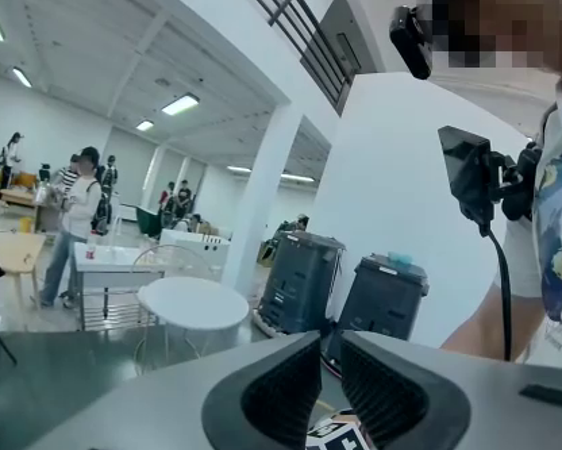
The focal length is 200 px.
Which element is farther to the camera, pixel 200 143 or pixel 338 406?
pixel 200 143

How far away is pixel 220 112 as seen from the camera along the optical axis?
3.593m

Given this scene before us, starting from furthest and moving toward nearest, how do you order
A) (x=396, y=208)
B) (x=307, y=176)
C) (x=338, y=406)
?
(x=307, y=176) → (x=396, y=208) → (x=338, y=406)

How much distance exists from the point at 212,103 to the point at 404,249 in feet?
12.211

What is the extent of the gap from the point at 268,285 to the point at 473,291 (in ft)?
7.242

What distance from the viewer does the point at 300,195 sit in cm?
556.2

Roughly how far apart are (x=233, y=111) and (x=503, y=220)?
4256 mm

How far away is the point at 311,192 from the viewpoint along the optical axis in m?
5.362

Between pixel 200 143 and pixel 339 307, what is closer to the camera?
pixel 339 307

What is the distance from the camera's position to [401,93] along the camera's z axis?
2.201 metres

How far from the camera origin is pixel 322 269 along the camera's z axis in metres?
1.850

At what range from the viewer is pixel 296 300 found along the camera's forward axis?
185.9cm

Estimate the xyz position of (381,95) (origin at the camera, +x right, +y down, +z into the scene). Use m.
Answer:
(1.335, -1.894, 2.387)

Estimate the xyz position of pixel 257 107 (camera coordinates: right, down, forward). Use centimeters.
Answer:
(-43.0, -183.3, 302.5)

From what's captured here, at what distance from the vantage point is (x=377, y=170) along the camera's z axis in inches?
90.19

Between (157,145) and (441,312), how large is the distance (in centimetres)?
780.5

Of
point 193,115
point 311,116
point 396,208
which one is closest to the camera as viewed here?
point 396,208

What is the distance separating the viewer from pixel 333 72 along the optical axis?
8.681ft

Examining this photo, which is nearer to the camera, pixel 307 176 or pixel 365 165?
pixel 365 165

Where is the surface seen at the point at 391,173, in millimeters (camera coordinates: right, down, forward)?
(1305, -646, 2181)

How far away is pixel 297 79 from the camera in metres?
2.050

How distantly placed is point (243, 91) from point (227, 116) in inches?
44.08

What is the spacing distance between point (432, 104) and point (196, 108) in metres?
3.964
